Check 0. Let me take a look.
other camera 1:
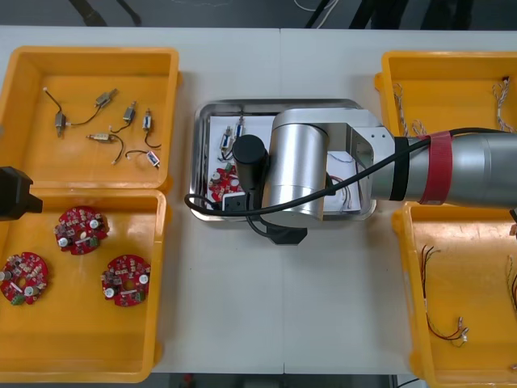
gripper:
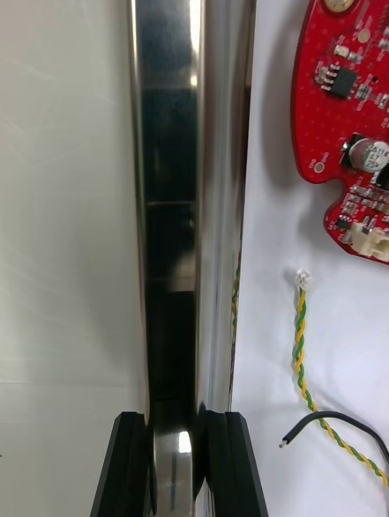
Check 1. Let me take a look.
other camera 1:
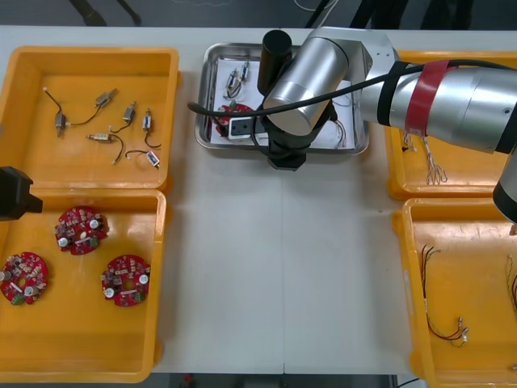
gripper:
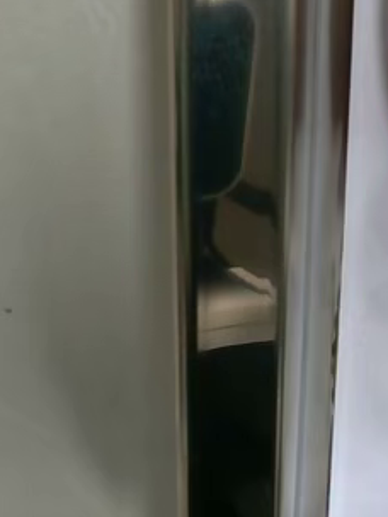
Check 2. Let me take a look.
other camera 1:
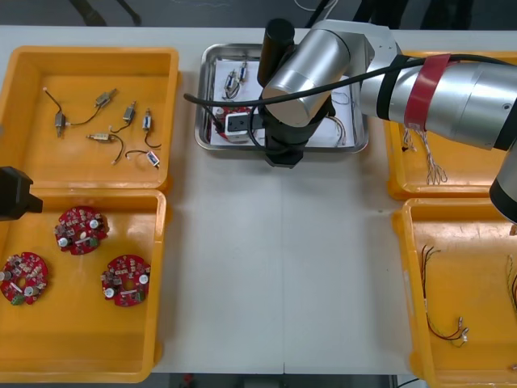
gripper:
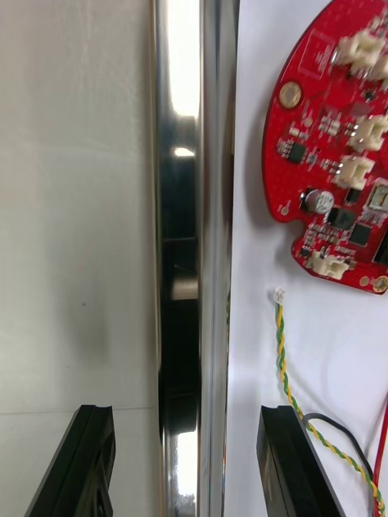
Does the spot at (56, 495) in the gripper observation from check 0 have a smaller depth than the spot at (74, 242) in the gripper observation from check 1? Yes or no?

No.

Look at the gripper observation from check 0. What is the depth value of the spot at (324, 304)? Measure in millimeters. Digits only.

106

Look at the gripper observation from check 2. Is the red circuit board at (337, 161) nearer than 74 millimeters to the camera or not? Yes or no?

No.

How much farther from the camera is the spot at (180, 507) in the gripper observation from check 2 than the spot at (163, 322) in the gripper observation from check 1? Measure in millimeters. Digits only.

30

